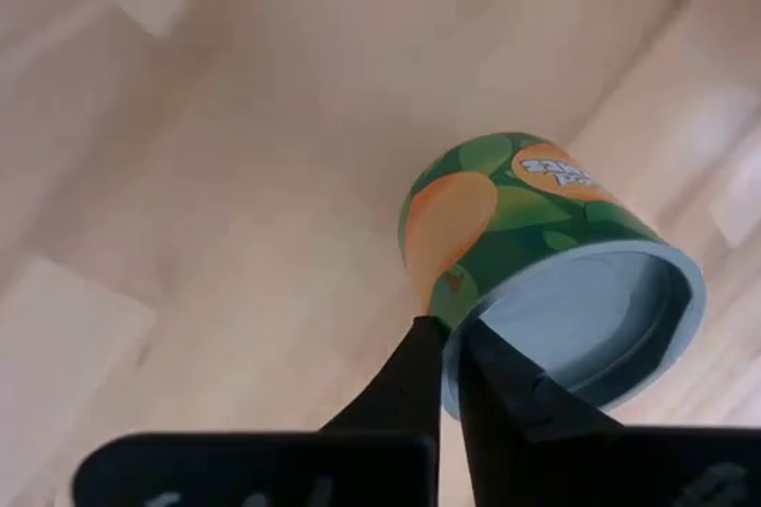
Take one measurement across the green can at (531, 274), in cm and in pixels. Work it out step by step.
True size ≈ 5.8 cm
Endpoints: (422, 305), (659, 239)
Size in the image = √((659 - 422)² + (305 - 239)²) = 246 px
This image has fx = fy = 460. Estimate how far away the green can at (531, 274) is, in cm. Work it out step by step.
Depth = focal length × true size / size in the image = 460 × 5.8 / 246 = 10.8 cm
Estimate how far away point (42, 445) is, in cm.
16.9
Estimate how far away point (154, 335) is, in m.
0.167
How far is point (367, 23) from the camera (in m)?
0.153
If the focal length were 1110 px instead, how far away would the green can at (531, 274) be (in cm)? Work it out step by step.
Depth = focal length × true size / size in the image = 1110 × 5.8 / 246 = 26.2 cm
